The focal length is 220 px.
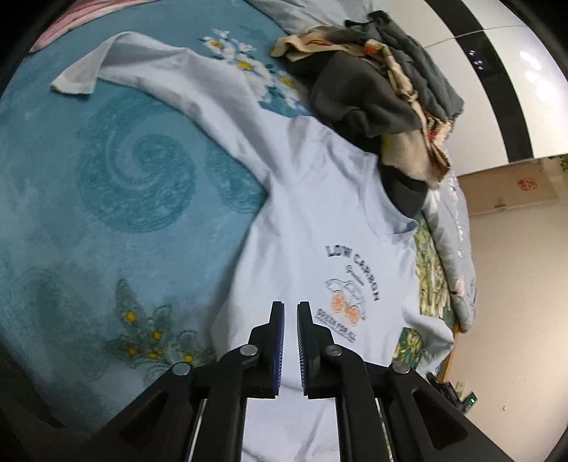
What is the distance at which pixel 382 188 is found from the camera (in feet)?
0.987

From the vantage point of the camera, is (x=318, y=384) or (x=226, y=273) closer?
(x=318, y=384)

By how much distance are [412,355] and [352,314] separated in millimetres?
280

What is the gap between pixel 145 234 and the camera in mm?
137

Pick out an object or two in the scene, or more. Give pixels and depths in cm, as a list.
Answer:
- light blue long-sleeved shirt (319, 220): 23.4 cm
- teal blanket (106, 231): 11.7 cm

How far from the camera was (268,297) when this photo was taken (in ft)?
0.596

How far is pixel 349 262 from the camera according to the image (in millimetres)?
254

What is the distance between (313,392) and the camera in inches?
2.48

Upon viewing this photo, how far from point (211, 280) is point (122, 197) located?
9.9 centimetres

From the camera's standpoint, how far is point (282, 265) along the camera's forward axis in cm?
19.8

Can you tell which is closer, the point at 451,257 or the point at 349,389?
the point at 349,389

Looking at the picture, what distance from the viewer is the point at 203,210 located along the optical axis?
171 millimetres

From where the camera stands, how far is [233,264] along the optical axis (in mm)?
178

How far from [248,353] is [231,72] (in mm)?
290

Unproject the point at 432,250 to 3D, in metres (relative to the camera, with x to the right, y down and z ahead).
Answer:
(0.415, 0.011, 0.528)

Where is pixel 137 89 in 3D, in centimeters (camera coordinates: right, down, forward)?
(-14.7, -15.3, 13.2)

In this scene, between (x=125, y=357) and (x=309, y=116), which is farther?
(x=309, y=116)

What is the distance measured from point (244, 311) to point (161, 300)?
0.066m
